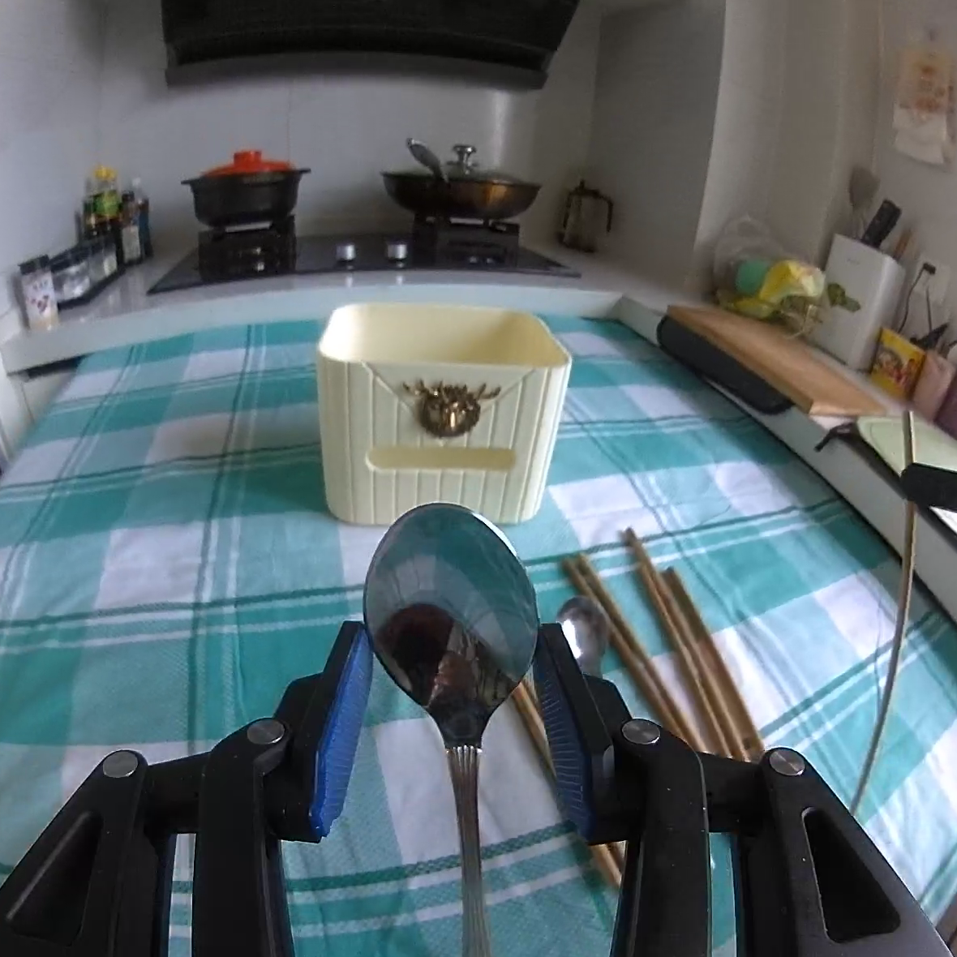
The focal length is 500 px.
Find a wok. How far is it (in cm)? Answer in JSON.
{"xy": [462, 188], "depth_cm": 75.4}
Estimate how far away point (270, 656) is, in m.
0.263
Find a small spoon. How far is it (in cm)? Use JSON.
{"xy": [584, 634], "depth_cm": 27.5}
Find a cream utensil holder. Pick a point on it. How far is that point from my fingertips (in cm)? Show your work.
Where the fingertips would meet: pixel (448, 640), depth ≈ 13.1 cm
Cream utensil holder: pixel (444, 427), depth ≈ 30.5 cm
Ahead = object depth - fingertip depth = 30.5 - 13.1 = 17.4 cm
Right of the fingertips ≈ -0.2 cm
Down from the fingertips ≈ -8.5 cm
Total distance = √(ahead² + right² + down²) = √(17.4² + (-0.2)² + (-8.5)²) = 19.4 cm
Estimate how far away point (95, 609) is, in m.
0.267
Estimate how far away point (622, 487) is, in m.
0.417
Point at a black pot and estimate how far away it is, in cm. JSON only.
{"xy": [246, 188], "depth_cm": 69.3}
